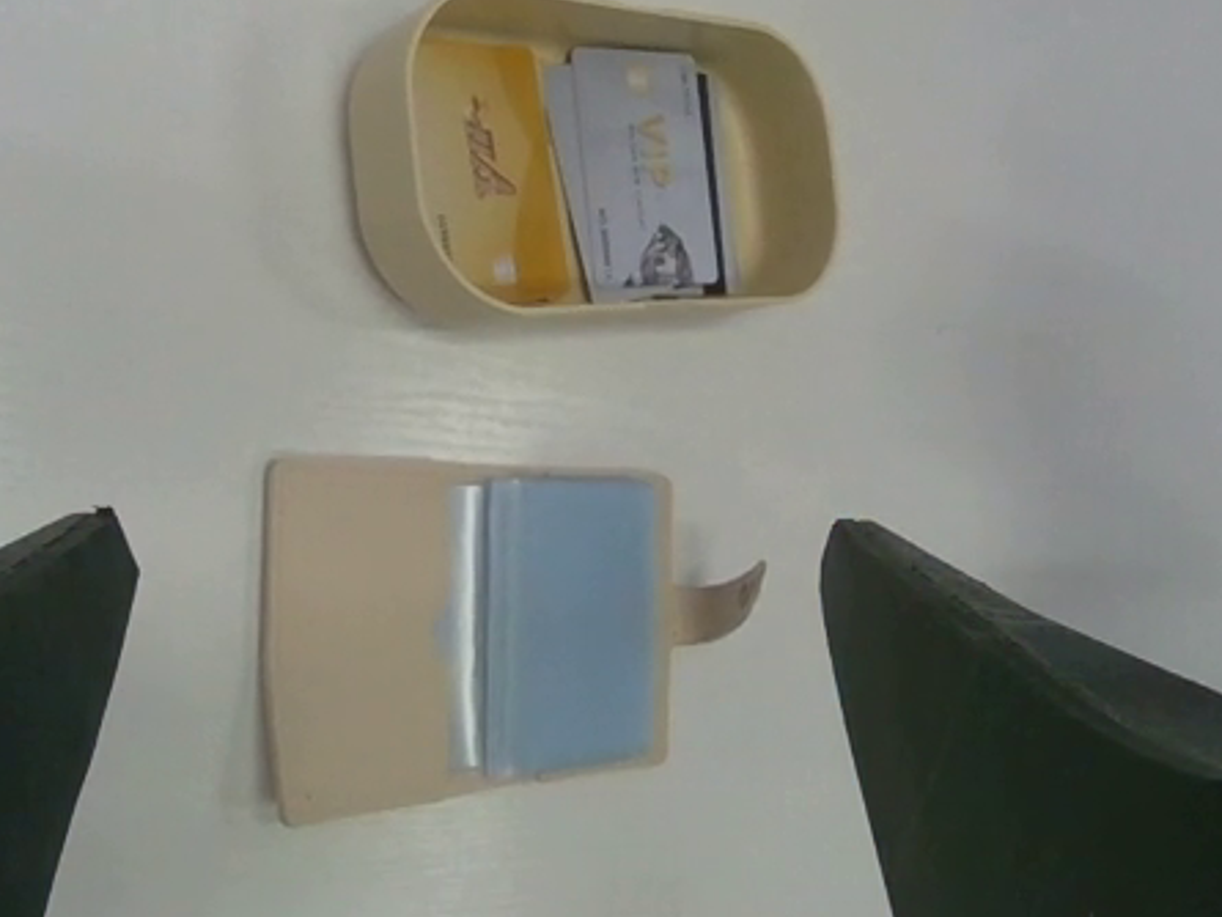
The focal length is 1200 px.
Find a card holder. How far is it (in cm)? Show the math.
Position in the image: (479, 613)
Endpoints: (513, 470), (513, 781)
Span in the image = 781 - 470 = 311 px
Real span: about 10.1 cm
Distance from the camera = focal length * real span / span in the image = 1200 * 10.1 / 311 = 39.0 cm
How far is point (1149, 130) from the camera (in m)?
0.697
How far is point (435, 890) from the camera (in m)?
0.370
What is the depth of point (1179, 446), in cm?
69.5
